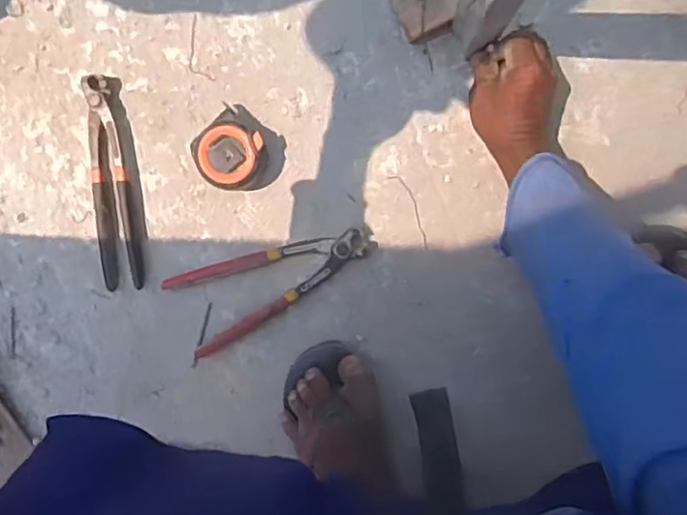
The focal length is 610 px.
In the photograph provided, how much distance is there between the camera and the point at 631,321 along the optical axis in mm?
382

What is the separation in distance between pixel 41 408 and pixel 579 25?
68.7 centimetres

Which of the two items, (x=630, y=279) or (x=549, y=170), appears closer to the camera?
(x=630, y=279)

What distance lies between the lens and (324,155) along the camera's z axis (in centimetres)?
62.5

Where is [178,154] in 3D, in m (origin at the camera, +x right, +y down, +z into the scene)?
(-0.170, -0.107, 0.629)

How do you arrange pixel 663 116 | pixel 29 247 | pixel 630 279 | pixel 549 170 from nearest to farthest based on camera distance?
pixel 630 279, pixel 549 170, pixel 663 116, pixel 29 247

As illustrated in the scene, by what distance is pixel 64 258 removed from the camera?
0.655 metres

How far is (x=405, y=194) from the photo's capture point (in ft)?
2.036

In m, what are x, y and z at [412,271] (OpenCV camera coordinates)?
(0.072, 0.015, 0.635)

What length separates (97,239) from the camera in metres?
0.644

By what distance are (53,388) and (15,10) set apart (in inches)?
15.75

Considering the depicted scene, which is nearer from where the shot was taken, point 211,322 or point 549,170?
point 549,170

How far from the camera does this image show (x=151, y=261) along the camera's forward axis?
643 mm

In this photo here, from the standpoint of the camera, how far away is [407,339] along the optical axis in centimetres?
64.2

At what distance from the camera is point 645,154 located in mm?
602

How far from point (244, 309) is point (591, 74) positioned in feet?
1.382

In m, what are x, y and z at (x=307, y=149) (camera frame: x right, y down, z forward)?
(-0.037, -0.110, 0.621)

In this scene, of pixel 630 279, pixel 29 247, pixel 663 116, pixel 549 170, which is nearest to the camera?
pixel 630 279

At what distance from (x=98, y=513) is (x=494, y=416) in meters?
0.409

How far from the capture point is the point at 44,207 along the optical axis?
649mm

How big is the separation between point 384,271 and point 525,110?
0.695 feet

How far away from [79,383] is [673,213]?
65.0 centimetres

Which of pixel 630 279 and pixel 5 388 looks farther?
pixel 5 388
